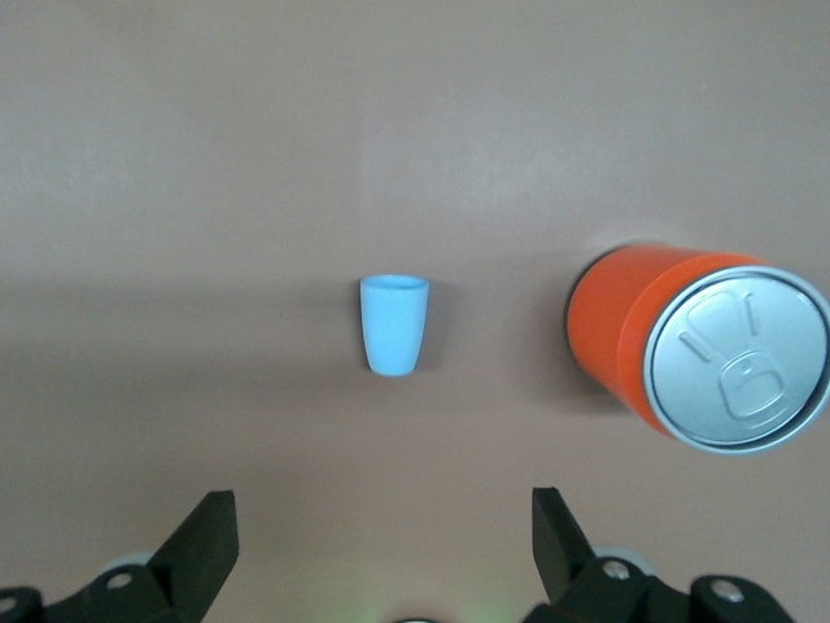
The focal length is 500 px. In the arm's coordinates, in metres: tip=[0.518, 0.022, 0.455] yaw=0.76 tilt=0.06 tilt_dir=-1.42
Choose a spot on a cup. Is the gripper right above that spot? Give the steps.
Cup: pixel (393, 299)
Spot straight below the gripper: (417, 307)
Offset right in the image: about -0.026 m
Offset up in the image: about 0.011 m
Image right, in the arm's axes = (cos(yaw), sin(yaw)) = (cos(0.76), sin(0.76)) = (0.725, 0.689)
Image up, in the arm's axes = (-sin(yaw), cos(yaw)) = (-0.689, 0.725)
Move = offset right * image right + offset up * image up = -0.026 * (0.725, 0.689) + 0.011 * (-0.689, 0.725) = (-0.026, -0.010) m
Target = tip + move = (0.518, 0.022) + (-0.026, -0.010) = (0.492, 0.012) m
Distance to move = sqrt((-0.026)^2 + (-0.010)^2) = 0.028 m
Lined up (within 0.02 m)? 0.028 >= 0.02, so no
